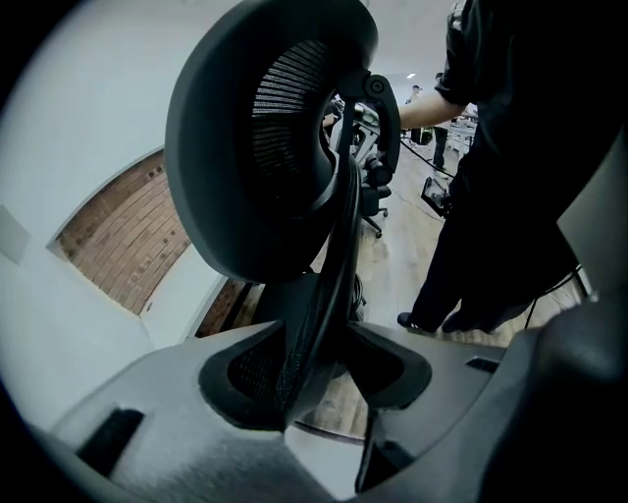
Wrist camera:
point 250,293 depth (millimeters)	1430
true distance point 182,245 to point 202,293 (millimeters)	656
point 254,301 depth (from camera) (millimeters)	1362
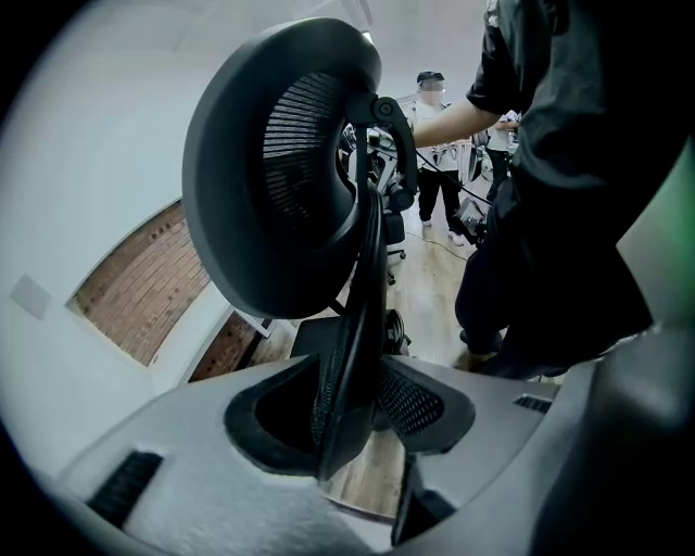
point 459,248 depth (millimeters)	1515
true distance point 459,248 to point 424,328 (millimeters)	1006
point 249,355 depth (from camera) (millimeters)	1360
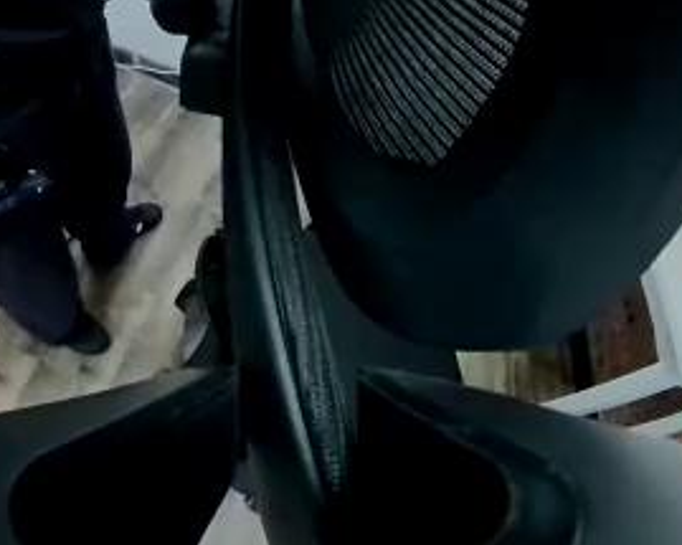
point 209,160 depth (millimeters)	1345
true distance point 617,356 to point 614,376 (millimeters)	86
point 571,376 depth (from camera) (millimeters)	1616
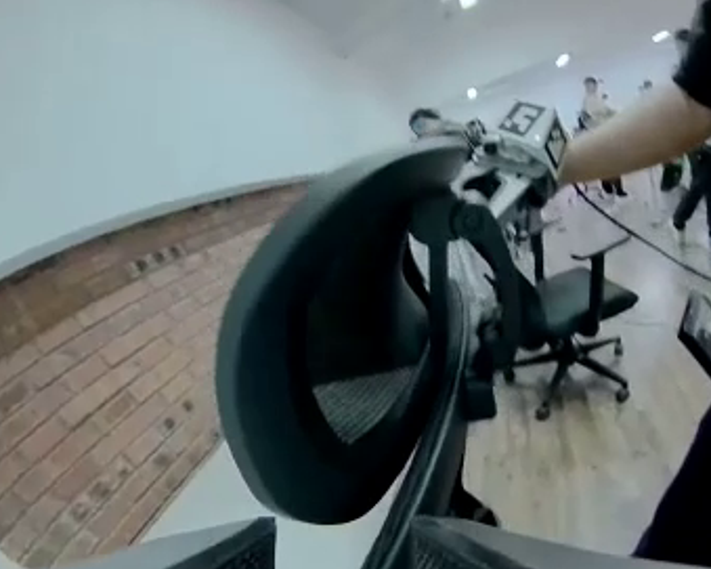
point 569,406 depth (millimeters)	1296
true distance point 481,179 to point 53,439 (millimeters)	941
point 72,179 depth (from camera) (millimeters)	639
